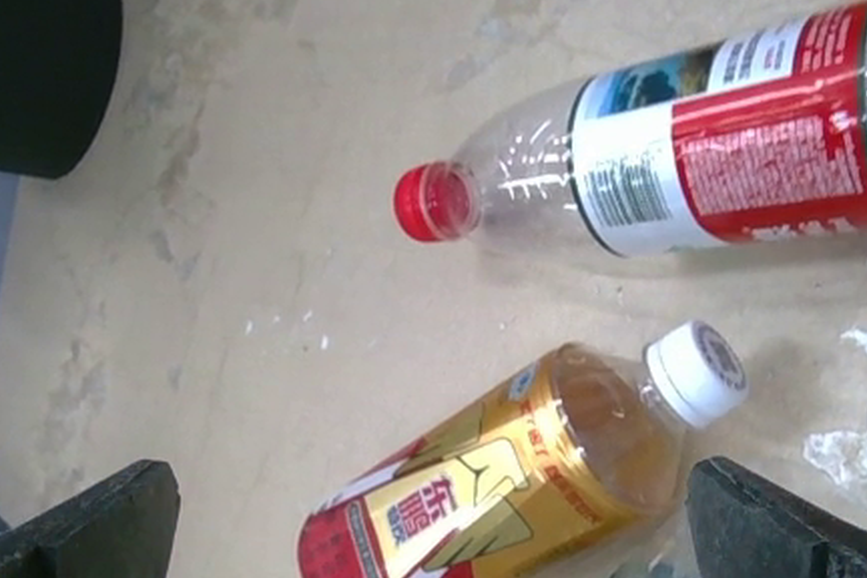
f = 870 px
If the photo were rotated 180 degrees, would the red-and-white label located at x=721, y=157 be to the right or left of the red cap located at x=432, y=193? left
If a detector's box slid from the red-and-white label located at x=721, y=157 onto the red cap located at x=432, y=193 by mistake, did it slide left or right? left
